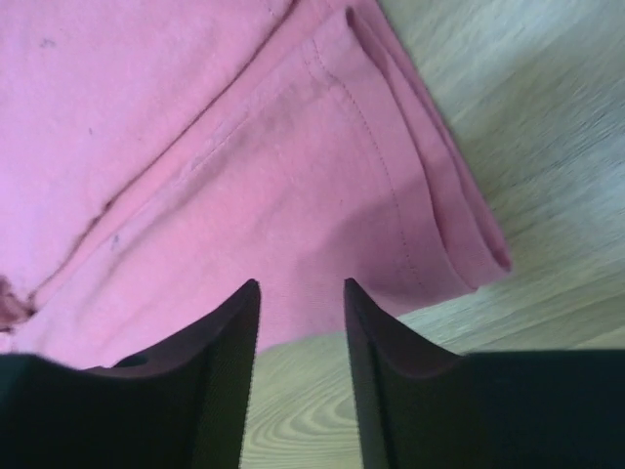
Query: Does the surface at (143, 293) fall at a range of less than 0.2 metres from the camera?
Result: no
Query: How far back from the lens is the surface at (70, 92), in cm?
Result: 22.2
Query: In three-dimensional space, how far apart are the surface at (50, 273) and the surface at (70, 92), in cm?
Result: 16.2
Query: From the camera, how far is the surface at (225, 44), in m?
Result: 0.166
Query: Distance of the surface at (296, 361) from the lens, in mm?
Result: 217
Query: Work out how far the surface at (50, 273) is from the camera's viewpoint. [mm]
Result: 311
